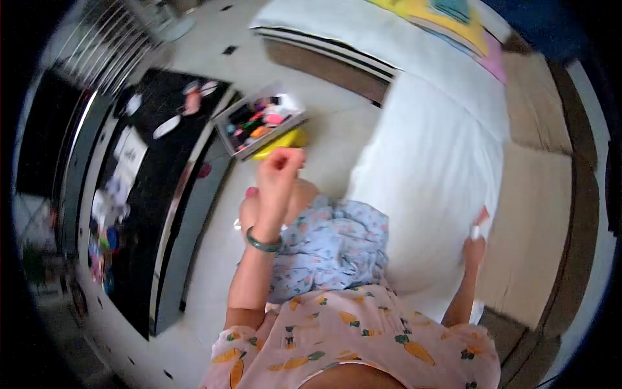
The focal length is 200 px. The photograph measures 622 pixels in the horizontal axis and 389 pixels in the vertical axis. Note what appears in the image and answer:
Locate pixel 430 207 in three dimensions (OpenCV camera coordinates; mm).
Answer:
(341, 62, 531)

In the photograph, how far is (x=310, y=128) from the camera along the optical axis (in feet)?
3.377

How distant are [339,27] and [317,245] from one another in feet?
2.677

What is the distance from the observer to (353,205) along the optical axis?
55.2cm

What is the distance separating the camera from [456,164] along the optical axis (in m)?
0.557

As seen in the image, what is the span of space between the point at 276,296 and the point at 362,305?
223 millimetres

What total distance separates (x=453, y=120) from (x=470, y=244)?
0.438 m

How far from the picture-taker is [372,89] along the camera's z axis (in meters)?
0.921

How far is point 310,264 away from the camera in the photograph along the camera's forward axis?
46.5 centimetres

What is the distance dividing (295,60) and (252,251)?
3.218 ft

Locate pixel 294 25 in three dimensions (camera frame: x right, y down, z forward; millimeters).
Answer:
(-104, -730, 678)

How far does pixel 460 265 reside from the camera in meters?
0.475

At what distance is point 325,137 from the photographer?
1029 millimetres

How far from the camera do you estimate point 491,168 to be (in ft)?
1.916

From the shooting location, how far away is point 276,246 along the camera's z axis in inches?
12.93

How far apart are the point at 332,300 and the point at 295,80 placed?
103.0cm

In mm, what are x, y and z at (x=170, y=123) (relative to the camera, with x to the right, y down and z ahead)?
(-566, -244, 588)
